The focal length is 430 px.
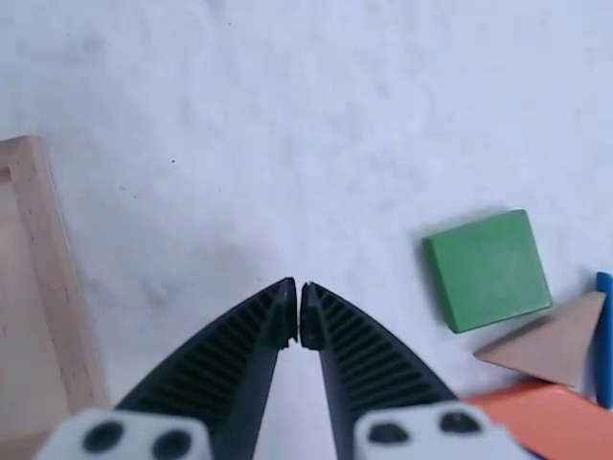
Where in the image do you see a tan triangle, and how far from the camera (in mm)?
[546, 345], 161 mm

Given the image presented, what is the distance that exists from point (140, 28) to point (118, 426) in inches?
5.98

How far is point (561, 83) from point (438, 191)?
0.060 metres

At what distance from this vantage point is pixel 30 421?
0.176 m

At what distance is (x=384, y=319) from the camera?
170mm

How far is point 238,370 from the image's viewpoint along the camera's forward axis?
0.309ft

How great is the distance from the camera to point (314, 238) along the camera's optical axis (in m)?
0.171

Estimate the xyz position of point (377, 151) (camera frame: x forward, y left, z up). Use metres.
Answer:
(0.168, -0.030, 0.028)

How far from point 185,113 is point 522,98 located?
129 millimetres

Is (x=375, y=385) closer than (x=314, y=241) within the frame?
Yes

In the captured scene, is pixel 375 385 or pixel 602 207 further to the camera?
pixel 602 207

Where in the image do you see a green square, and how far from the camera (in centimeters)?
[488,270], 15.9 centimeters

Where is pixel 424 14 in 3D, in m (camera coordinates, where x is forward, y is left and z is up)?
(0.166, -0.047, 0.079)

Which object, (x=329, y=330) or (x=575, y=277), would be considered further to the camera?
(x=575, y=277)

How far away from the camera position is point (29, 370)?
0.575ft

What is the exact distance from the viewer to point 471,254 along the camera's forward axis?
0.160 meters

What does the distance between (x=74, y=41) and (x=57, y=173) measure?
53mm

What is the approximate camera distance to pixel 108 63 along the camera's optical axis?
6.84 inches

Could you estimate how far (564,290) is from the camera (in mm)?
167
